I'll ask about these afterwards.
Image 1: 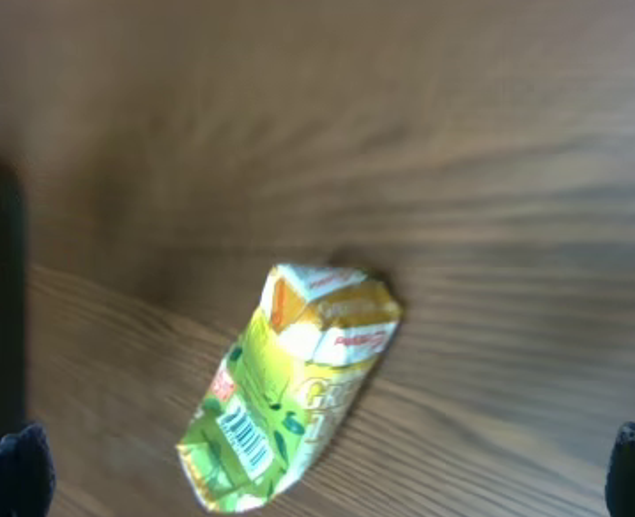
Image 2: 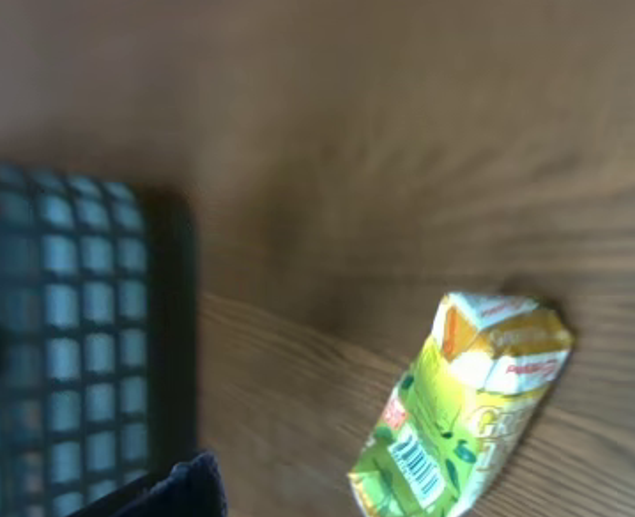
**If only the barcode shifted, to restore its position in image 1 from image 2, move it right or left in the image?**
left

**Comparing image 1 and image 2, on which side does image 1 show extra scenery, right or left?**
right

